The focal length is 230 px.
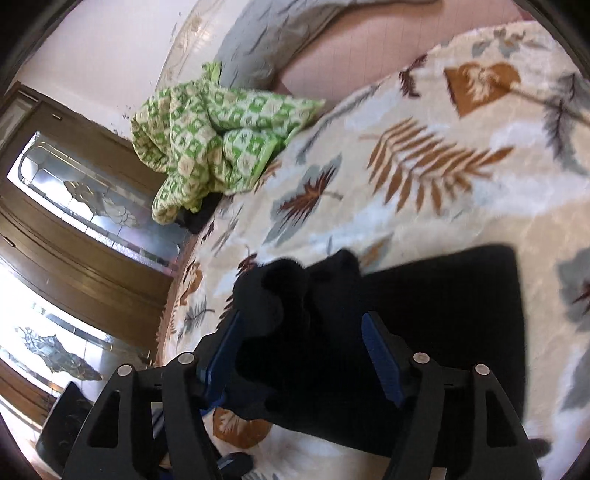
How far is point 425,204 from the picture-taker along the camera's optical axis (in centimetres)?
17.3

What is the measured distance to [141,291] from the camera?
0.941 m

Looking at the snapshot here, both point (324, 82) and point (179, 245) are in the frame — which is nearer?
point (324, 82)

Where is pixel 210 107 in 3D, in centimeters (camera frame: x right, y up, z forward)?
(-24.2, 39.6, 48.2)

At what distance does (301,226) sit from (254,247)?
0.112 m

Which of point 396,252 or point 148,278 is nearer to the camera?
point 396,252

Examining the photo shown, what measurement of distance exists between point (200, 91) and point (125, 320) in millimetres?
1055

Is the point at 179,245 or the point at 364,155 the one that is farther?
the point at 179,245

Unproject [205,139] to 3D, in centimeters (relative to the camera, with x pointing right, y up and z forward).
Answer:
(-22.6, 27.4, 45.9)

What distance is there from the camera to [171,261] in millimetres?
1102

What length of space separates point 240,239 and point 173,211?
46.7cm

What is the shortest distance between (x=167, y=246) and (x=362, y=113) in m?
1.168

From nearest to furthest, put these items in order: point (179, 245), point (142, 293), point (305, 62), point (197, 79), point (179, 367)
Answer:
point (179, 367), point (305, 62), point (197, 79), point (142, 293), point (179, 245)

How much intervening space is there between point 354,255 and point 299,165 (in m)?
0.249

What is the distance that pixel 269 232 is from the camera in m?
0.363

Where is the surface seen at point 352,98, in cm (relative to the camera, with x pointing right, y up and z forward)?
(10.8, 32.7, 38.4)

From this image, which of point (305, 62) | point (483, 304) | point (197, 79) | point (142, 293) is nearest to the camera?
point (483, 304)

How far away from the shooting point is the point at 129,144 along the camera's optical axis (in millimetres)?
929

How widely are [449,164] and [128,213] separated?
52.41 inches

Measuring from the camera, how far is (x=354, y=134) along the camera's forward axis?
0.300 m

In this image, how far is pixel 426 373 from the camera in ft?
0.206

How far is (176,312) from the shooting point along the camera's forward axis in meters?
0.575

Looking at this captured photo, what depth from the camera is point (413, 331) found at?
0.394ft
